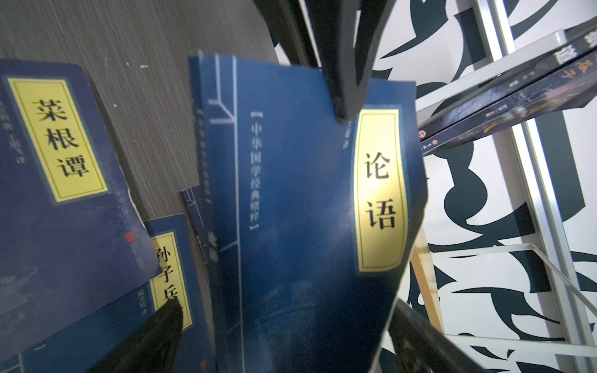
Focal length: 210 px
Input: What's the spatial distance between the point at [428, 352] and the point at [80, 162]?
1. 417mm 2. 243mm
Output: 2
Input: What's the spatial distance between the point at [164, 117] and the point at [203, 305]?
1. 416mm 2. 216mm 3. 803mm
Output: 2
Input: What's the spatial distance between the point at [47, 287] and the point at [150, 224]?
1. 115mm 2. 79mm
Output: 2
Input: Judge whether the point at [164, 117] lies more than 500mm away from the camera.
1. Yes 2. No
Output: 2
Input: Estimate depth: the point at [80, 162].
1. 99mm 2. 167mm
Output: 2
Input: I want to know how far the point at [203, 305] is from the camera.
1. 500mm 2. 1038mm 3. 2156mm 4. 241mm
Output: 4
